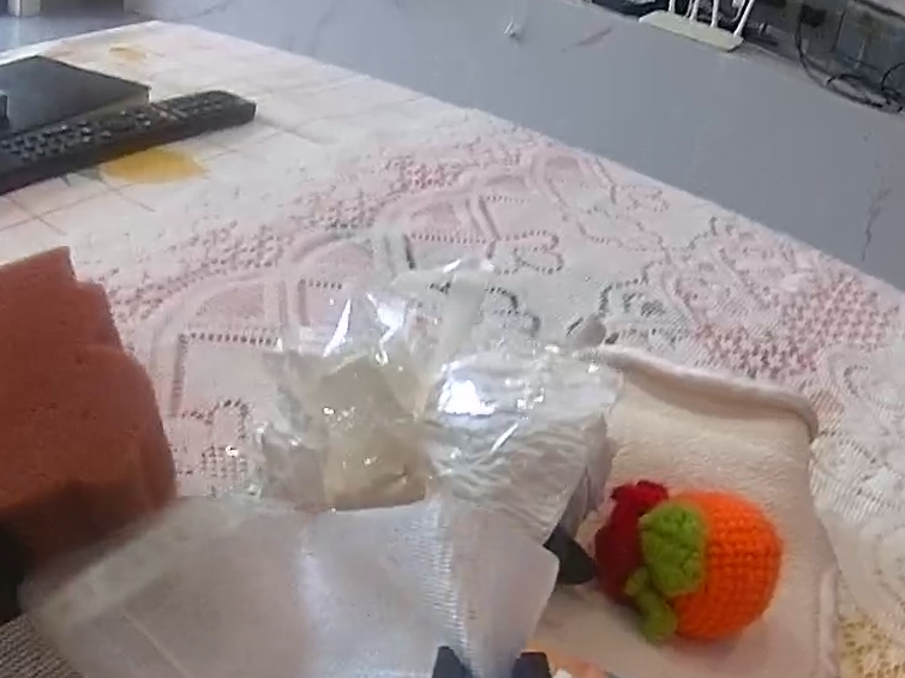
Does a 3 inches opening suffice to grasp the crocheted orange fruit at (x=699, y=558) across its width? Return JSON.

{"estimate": true}

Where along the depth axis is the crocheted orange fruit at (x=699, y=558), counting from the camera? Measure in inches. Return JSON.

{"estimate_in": 9.2}

